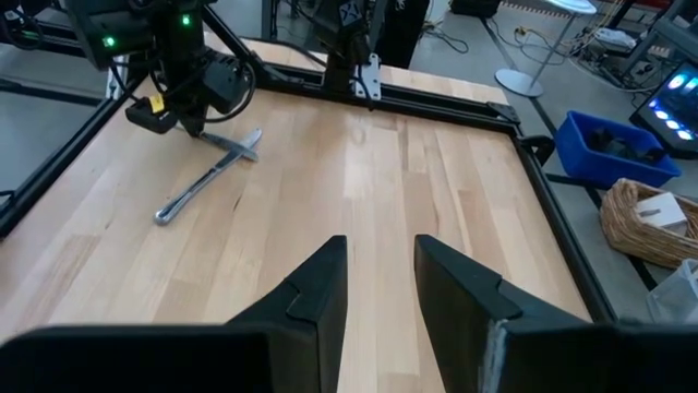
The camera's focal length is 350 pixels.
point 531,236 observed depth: 540 mm
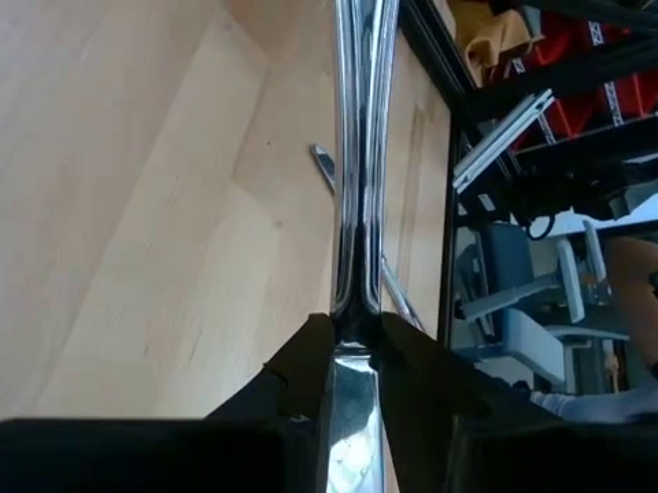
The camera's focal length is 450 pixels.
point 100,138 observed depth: 188 mm
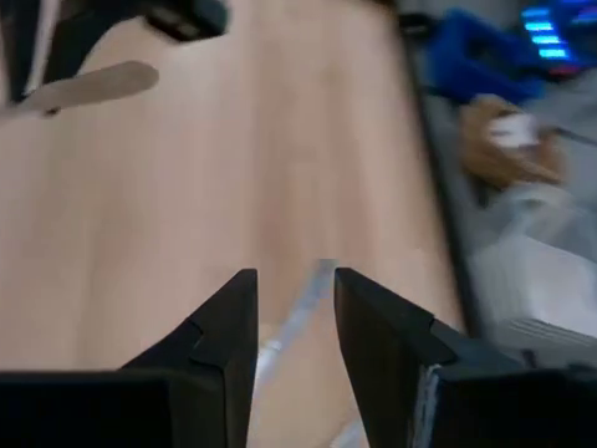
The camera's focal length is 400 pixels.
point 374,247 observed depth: 447 mm
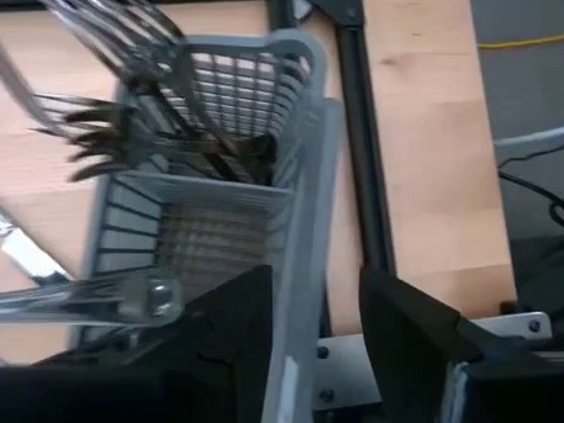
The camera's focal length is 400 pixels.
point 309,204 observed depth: 154 mm
